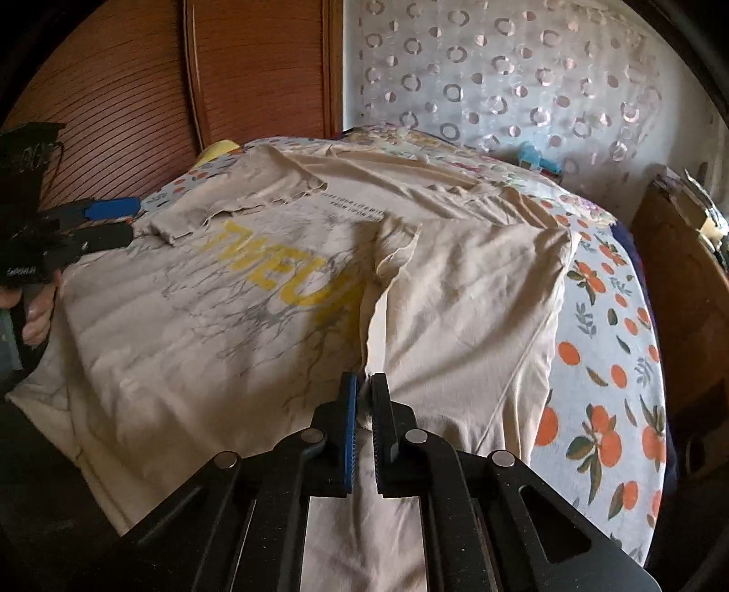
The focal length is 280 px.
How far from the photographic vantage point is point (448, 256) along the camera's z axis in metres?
0.209

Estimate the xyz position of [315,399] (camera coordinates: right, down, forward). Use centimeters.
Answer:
(-2.3, 4.3, 13.2)

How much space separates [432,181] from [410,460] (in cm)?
31.7

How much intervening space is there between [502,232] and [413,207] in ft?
0.295

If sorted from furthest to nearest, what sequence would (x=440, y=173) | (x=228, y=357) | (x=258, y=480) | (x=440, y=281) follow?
(x=440, y=173) → (x=440, y=281) → (x=228, y=357) → (x=258, y=480)

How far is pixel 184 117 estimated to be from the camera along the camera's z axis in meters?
0.596

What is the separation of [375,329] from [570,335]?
0.148 m

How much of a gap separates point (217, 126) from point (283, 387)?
96.9cm

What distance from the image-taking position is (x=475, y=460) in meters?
0.069

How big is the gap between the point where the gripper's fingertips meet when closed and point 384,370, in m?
0.018

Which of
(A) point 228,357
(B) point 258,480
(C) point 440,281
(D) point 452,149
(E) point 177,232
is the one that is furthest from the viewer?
(D) point 452,149

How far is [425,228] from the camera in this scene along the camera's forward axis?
233 millimetres

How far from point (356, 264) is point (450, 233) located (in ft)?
0.300

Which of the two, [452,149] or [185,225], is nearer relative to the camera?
[185,225]

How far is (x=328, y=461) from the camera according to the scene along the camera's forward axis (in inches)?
2.80

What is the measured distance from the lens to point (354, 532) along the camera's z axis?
0.093m

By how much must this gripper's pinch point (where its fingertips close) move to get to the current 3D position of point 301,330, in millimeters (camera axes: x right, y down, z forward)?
(-37, -25, 31)

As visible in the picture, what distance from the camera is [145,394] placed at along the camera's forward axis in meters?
0.125

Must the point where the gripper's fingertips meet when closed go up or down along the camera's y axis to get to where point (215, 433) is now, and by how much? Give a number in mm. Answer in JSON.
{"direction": "down", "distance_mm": 25}

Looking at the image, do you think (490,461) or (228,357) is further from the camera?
(228,357)

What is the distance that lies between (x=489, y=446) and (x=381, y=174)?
30.0 cm

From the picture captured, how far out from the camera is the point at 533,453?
115 millimetres

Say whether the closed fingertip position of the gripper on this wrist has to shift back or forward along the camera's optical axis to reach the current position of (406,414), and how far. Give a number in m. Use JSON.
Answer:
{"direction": "back", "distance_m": 0.038}

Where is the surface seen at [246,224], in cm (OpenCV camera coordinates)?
(-11.0, -8.2, 24.1)

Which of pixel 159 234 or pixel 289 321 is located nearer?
pixel 289 321

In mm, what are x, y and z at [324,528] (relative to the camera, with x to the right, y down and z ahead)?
(-17, 94, 94)

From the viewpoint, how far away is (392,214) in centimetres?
24.6
